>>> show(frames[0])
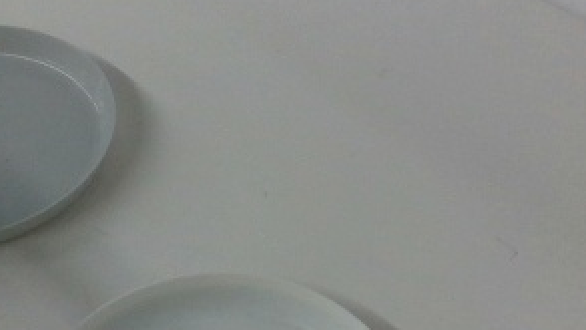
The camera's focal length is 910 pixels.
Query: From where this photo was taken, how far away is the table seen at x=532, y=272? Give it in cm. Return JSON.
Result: {"result_cm": 50.1}
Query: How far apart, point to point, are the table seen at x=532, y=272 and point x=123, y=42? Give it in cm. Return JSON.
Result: {"result_cm": 30.6}
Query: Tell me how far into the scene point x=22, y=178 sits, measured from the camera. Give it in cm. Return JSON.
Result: {"result_cm": 53.9}
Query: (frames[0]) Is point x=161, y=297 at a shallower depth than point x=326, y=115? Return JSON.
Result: {"result": true}
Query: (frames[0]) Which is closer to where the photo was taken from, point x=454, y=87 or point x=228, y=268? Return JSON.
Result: {"result": "point x=228, y=268"}
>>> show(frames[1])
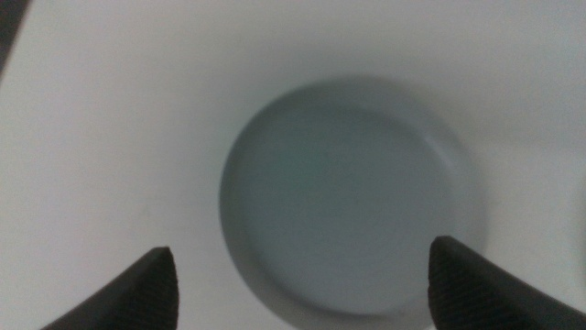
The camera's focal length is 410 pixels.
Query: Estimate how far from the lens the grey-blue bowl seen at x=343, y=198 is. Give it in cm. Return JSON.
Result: {"result_cm": 29.9}
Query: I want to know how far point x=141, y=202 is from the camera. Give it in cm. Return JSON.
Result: {"result_cm": 28.3}
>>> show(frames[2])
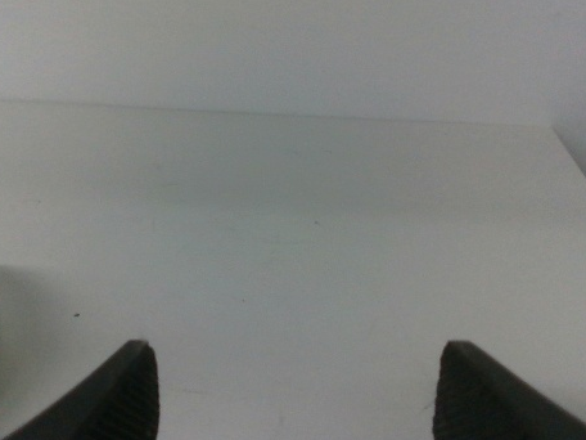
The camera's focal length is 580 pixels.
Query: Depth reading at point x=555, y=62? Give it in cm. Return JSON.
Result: {"result_cm": 57.9}
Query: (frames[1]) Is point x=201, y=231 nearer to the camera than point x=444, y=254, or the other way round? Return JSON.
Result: {"result": "point x=444, y=254"}
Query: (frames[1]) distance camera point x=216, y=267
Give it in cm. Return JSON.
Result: {"result_cm": 27.3}
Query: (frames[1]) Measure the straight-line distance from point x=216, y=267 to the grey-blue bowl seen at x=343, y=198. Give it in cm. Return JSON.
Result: {"result_cm": 10.0}
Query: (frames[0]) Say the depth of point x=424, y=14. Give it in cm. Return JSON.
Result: {"result_cm": 63.7}
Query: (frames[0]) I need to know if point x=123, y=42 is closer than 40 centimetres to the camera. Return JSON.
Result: {"result": false}
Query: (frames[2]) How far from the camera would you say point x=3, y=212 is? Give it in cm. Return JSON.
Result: {"result_cm": 44.5}
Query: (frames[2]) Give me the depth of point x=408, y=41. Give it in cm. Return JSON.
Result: {"result_cm": 58.0}
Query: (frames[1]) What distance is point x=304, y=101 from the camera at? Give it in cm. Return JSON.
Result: {"result_cm": 31.4}
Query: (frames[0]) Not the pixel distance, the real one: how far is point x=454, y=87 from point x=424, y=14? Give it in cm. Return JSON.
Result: {"result_cm": 7.1}
